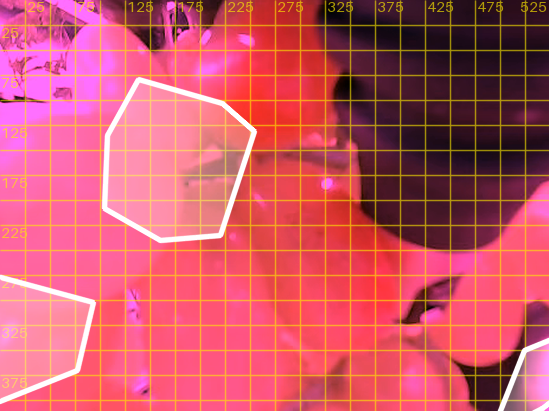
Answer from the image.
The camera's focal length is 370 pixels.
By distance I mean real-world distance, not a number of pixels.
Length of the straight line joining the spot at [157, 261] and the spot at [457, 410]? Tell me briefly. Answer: Looks like 0.081m.
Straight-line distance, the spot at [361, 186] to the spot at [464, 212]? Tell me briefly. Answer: Just about 0.020m.
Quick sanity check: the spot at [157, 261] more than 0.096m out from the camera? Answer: no
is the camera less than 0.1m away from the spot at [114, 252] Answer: yes
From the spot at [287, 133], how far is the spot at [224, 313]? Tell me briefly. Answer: roughly 0.041m
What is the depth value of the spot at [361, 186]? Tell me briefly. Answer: Looks like 0.079m.
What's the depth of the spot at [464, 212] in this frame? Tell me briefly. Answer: 0.069m, roughly.
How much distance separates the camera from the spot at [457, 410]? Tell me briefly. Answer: Roughly 0.090m from the viewpoint.
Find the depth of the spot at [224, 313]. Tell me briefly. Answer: The depth is 0.072m.
